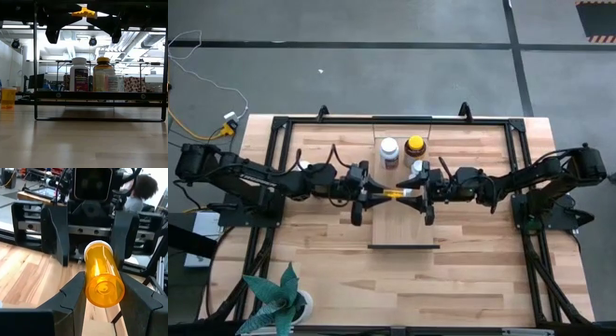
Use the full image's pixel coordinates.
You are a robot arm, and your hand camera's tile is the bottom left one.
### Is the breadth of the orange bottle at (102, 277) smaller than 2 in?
Yes.

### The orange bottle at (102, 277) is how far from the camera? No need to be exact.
Around 9 cm.

